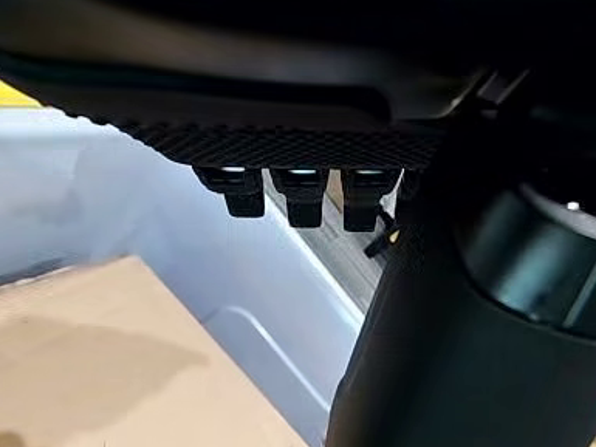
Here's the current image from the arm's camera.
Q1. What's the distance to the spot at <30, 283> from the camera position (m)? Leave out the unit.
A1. 0.317

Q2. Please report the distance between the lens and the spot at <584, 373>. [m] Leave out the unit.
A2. 0.060

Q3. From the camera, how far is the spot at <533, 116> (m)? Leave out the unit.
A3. 0.057

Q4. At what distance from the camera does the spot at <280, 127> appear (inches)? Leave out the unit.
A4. 2.9

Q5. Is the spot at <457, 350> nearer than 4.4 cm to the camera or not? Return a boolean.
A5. False

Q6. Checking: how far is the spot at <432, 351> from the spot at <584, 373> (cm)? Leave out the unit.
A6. 2.1

